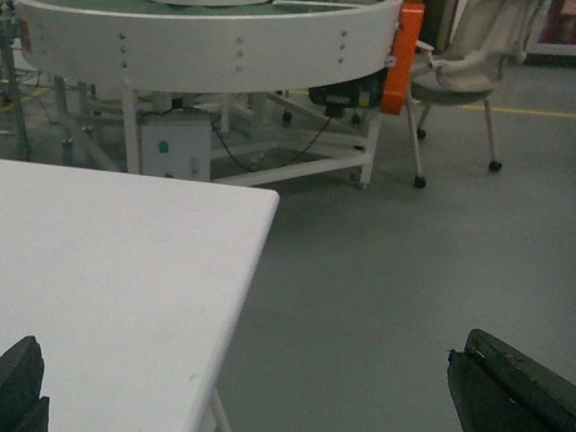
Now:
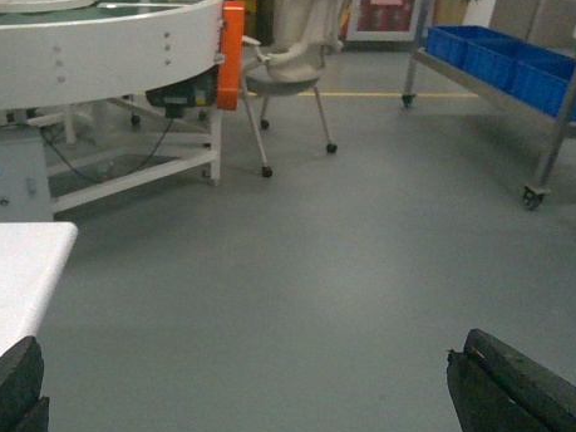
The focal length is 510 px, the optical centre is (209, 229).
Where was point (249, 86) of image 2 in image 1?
[414, 92]
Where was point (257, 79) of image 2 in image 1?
[424, 86]
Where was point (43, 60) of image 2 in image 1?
[226, 50]
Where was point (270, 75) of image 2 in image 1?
[439, 83]
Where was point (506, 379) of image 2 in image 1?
on the gripper
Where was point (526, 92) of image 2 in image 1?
out of view
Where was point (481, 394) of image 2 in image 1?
on the gripper
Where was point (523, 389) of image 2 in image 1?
on the gripper
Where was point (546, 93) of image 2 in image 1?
out of view
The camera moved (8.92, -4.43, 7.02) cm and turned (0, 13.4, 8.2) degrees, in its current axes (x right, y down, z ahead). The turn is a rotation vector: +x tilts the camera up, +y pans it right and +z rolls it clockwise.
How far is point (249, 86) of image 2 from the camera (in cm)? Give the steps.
Match in image 1: (414, 92)
Lens distortion: small
With the camera's turn undone = (414, 92) rotated by (0, -13.4, -8.2) degrees = (266, 82)
Parallax in x = 266 − 249 = 17 px
Pixels from centre = 266 − 209 = 57 px
Depth = (focal length × move right − pixels from centre × move ahead) / parallax = (510 × 8.92 − 57 × 7.02) / 17 = (4549.2 − 400.14) / 17 = 4149.06 / 17 = 244.1 cm
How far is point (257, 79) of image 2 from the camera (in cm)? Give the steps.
Match in image 1: (424, 86)
Lens distortion: small
With the camera's turn undone = (424, 86) rotated by (0, -13.4, -8.2) degrees = (274, 76)
Parallax in x = 274 − 257 = 17 px
Pixels from centre = 274 − 209 = 65 px
Depth = (focal length × move right − pixels from centre × move ahead) / parallax = (510 × 8.92 − 65 × 7.02) / 17 = (4549.2 − 456.3) / 17 = 4092.9 / 17 = 240.8 cm
